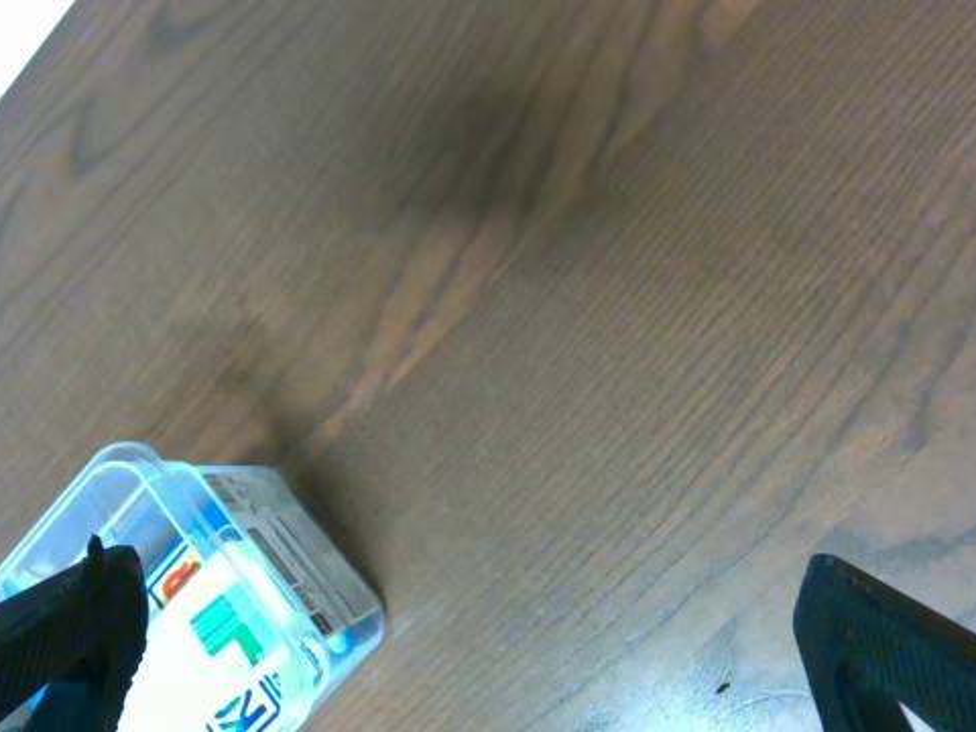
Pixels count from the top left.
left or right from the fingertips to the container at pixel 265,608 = left
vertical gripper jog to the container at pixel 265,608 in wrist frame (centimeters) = down 13.3
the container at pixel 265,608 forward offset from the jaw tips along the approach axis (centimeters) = 13.2
